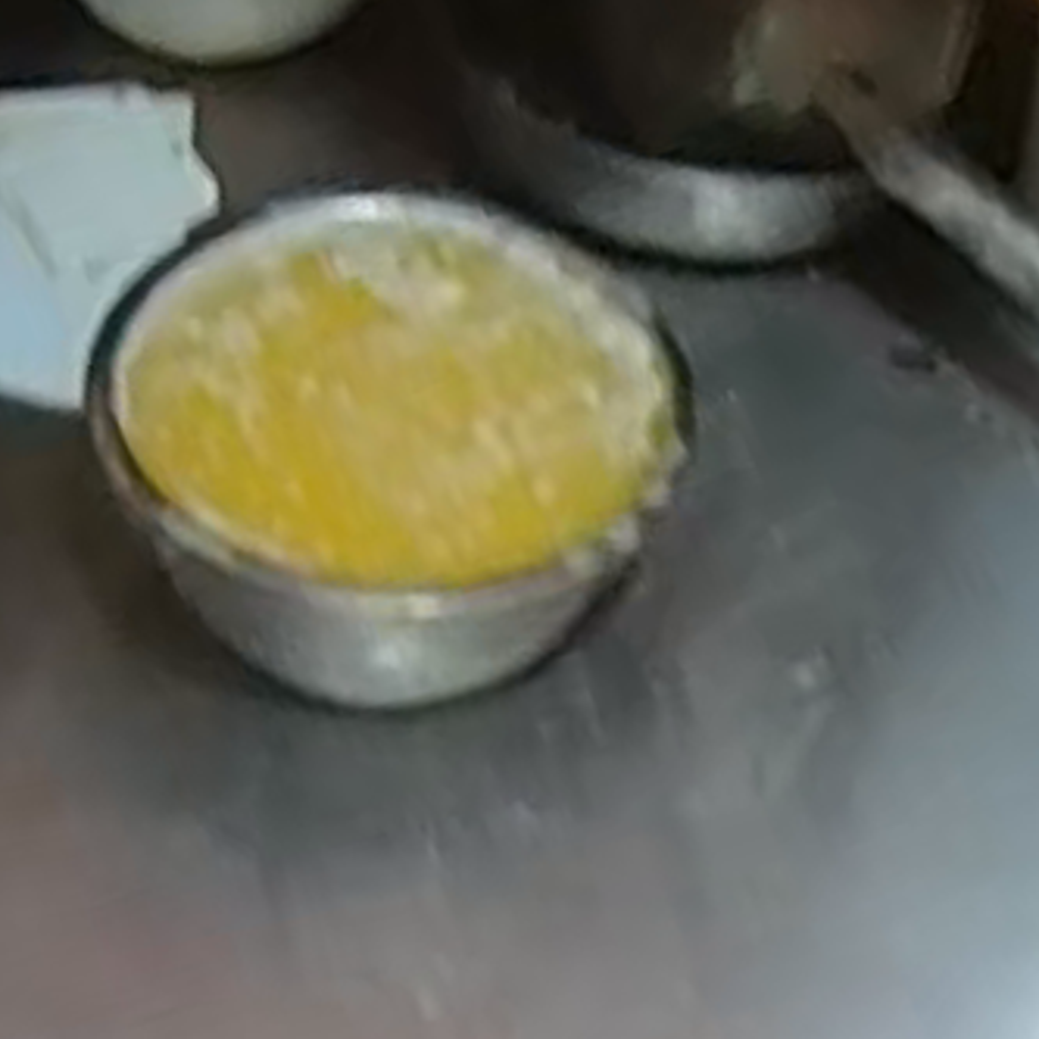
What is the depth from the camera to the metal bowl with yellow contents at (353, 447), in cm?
79.6
